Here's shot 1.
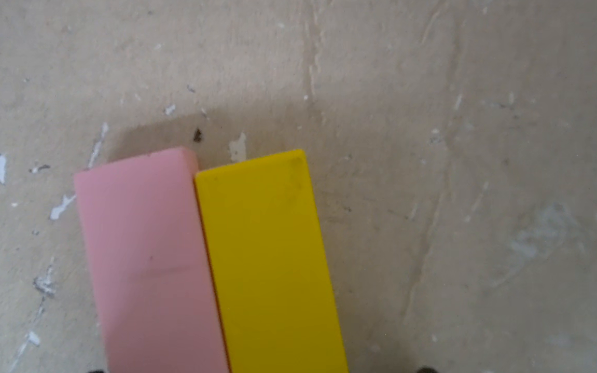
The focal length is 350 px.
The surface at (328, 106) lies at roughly 10.3 cm from the camera.
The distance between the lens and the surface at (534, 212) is 10.7 cm.
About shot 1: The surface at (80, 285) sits 9.5 cm from the camera.
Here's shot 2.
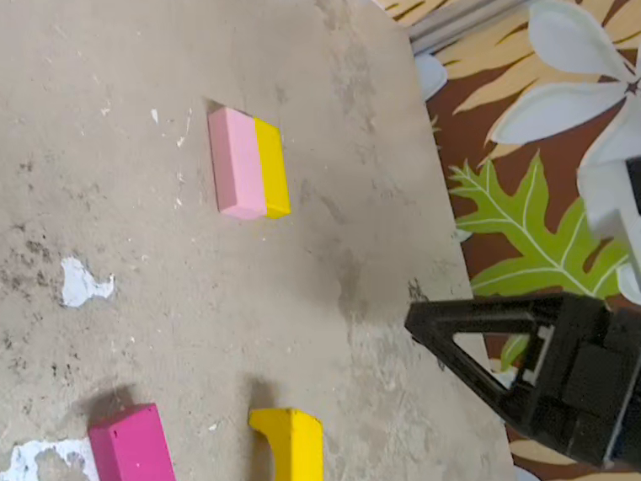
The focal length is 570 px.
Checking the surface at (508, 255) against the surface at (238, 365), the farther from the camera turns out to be the surface at (508, 255).
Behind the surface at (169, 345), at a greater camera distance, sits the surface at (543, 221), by 48.8 cm.
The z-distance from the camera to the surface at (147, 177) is 28.8 cm.
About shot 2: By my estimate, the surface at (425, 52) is 84.8 cm from the camera.
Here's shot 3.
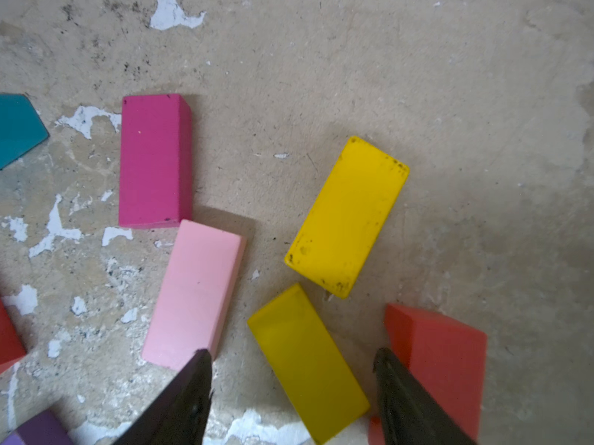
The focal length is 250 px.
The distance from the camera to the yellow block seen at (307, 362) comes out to 11.1 cm.
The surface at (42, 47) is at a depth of 13.9 cm.
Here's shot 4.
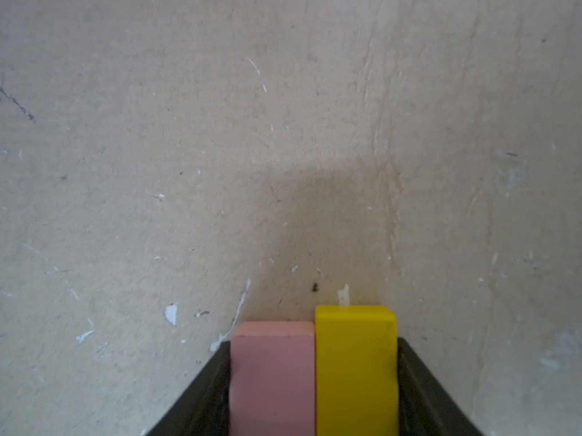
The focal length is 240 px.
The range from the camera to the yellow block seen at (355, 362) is 8.2 cm.
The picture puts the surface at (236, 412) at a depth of 8.5 cm.
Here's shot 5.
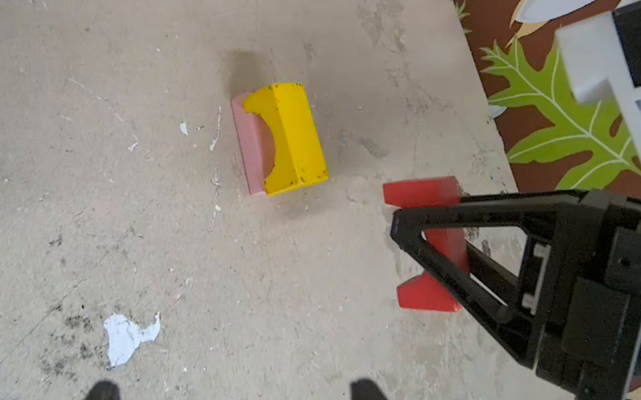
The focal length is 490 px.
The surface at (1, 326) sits 18.9 cm from the camera.
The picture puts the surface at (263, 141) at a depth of 30.2 cm.
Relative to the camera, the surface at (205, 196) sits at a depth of 28.3 cm.
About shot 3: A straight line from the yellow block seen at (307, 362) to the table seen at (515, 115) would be 16.3 cm long.
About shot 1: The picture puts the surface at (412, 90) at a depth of 10.5 cm.
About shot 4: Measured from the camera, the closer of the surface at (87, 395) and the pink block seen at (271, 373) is the pink block seen at (271, 373).
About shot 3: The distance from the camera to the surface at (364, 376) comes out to 12.4 cm.
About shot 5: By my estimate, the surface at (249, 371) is 28.4 cm from the camera.
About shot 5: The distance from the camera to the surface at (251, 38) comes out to 34.2 cm.
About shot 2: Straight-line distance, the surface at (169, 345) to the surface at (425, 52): 67.5 cm.
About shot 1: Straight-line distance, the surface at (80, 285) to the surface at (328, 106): 8.7 cm.
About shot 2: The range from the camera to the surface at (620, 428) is 30.1 cm.
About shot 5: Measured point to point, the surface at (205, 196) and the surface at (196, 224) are 1.8 cm apart.
